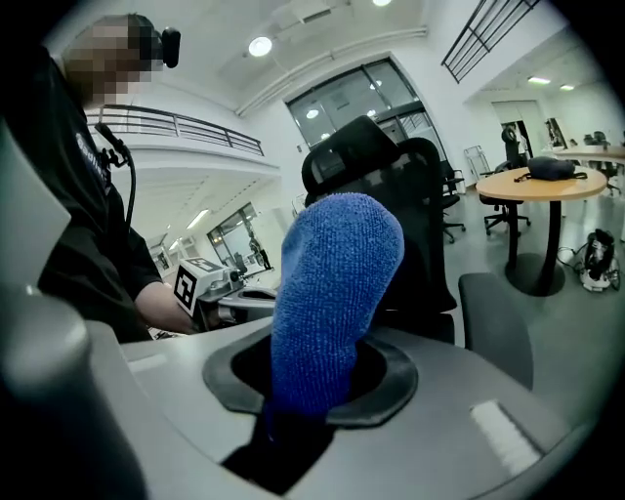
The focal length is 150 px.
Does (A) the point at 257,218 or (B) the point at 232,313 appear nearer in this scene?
(B) the point at 232,313

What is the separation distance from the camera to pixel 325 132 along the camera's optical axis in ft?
10.986

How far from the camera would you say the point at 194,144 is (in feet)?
4.839

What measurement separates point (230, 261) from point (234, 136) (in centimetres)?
451.8

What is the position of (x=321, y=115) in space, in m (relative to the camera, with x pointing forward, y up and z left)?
(3.224, 3.430, -0.234)

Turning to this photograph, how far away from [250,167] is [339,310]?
3.349m

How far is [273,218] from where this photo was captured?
383.7 cm

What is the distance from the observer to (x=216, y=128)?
2220 millimetres

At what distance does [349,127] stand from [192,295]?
558mm

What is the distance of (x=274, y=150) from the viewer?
3575mm

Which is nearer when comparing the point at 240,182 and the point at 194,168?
the point at 194,168

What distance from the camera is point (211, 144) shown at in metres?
1.753

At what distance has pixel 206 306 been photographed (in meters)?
0.177

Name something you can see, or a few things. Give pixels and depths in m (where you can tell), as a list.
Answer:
- cloth [333, 293]: 0.061 m
- armrest [493, 327]

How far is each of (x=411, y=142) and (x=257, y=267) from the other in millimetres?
5364

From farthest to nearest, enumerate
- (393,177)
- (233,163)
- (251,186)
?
(251,186) > (233,163) > (393,177)

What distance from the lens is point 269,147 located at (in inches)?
141.21

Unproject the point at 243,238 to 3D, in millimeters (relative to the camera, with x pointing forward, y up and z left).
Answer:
(5183, 191, 2568)
